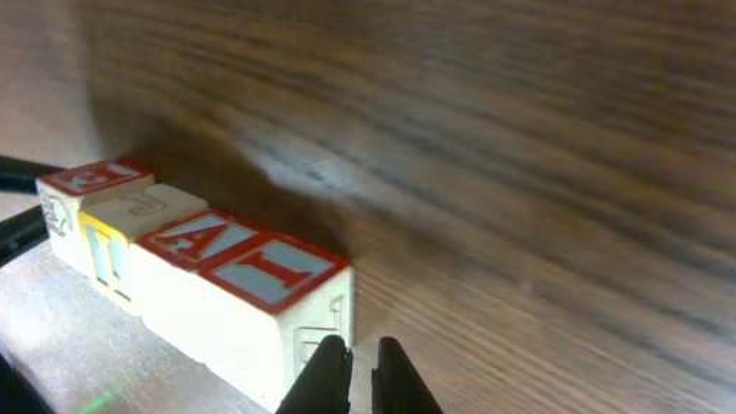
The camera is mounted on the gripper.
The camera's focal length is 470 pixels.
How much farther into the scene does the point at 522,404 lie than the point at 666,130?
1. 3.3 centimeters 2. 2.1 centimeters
1. 3.3 centimeters
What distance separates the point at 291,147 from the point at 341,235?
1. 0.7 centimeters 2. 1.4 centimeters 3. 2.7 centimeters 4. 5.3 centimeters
3. 2.7 centimeters
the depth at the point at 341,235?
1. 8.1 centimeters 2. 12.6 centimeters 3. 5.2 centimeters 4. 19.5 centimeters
2. 12.6 centimeters
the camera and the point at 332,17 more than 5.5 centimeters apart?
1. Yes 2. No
1. Yes
